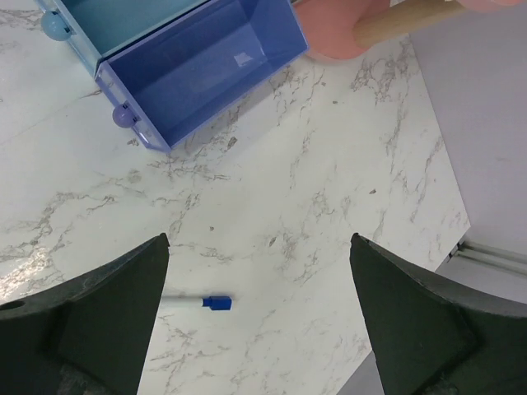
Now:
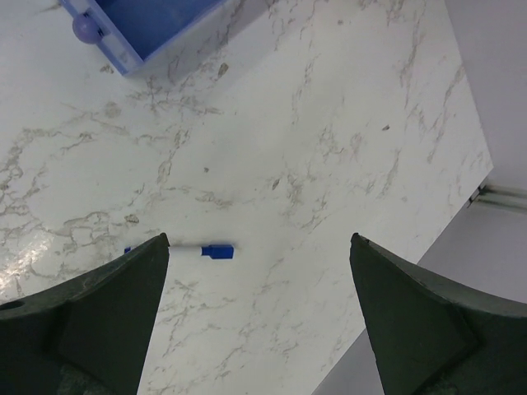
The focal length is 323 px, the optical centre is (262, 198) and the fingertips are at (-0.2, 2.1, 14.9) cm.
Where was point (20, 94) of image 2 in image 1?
[59, 163]
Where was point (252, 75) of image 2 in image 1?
[257, 146]
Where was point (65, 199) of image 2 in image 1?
[85, 254]
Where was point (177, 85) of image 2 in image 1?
[192, 156]
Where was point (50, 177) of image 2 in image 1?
[75, 234]
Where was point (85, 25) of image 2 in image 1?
[123, 114]
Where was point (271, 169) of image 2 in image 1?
[269, 228]
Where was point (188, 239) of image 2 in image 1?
[191, 290]
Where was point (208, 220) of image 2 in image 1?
[210, 273]
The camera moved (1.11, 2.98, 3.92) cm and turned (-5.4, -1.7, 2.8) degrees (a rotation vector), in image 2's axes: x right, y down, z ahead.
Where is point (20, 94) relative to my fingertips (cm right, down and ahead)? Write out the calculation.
In image 1: (59, 163)
Lens distortion: small
Without the rotation = (59, 163) rotated by (5.4, 1.7, -2.8) degrees = (67, 142)
Shift in y = 142 - 94 = 48 px
Pixels from centre = 142 - 198 = -56 px
Depth = (focal length * move down - pixels from centre * move ahead) / shift = (323 * 2.98 - (-56) * 3.92) / 48 = (962.54 - (-219.52)) / 48 = 1182.06 / 48 = 24.6 cm
Right of the camera ≈ -18.6 cm
Down from the camera ≈ -8.0 cm
From the fingertips = (right, down, depth) - fingertips = (-18.6, -8.0, 24.6) - (-0.2, 2.1, 14.9) = (-18.4, -10.1, 9.7) cm
Between the fingers? no
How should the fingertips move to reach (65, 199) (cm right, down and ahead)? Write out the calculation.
In image 1: (85, 254)
Lens distortion: small
Without the rotation = (85, 254) rotated by (5.4, 1.7, -2.8) degrees = (102, 231)
Shift in x = 102 - 65 = 37 px
Pixels from centre = 102 - 262 = -160 px
Depth = (focal length * move right - pixels from centre * move ahead) / shift = (323 * 1.11 - (-160) * 3.92) / 37 = (358.53 - (-627.2)) / 37 = 985.73 / 37 = 26.6 cm
Right of the camera ≈ -16.4 cm
Down from the camera ≈ 0.1 cm
From the fingertips = (right, down, depth) - fingertips = (-16.4, 0.1, 26.6) - (-0.2, 2.1, 14.9) = (-16.2, -2.0, 11.7) cm
Between the fingers? no
